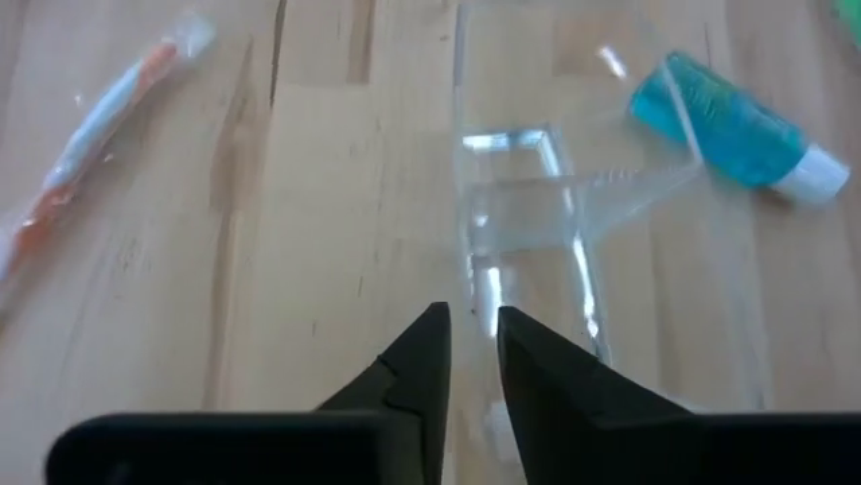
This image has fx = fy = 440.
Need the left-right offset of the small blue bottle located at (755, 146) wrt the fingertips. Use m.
Right 0.125 m.

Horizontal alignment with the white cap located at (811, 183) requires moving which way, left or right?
Right.

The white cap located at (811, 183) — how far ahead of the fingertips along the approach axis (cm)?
8.5 cm.

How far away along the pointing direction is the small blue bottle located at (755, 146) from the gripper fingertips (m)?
0.090 m.

